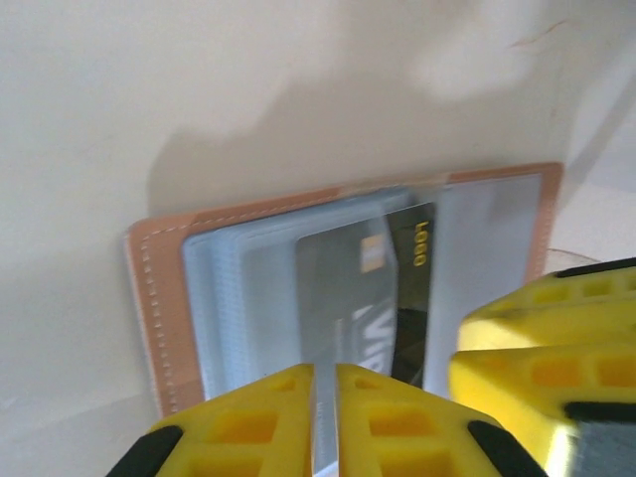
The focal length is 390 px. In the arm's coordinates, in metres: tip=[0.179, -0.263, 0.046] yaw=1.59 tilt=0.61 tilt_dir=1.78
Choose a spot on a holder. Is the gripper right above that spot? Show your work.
Holder: at (160, 299)
Going straight down, the gripper lands at: (286, 345)
Error right in the picture ≈ -0.029 m
Error up in the picture ≈ 0.019 m
Picture right, in the arm's axes = (cos(yaw), sin(yaw)) = (cos(1.59), sin(1.59)) = (-0.019, 1.000)
Picture up, in the arm's axes = (-sin(yaw), cos(yaw)) = (-1.000, -0.019)
Move = error right · picture right + error up · picture up = -0.029 · (-0.019, 1.000) + 0.019 · (-1.000, -0.019) = (-0.018, -0.029) m
Goal = tip + move = (0.179, -0.263) + (-0.018, -0.029) = (0.161, -0.292) m
Distance to move = √((-0.018)² + (-0.029)²) = 0.034 m
Lined up (within 0.02 m)? 0.034 ≥ 0.02, so no
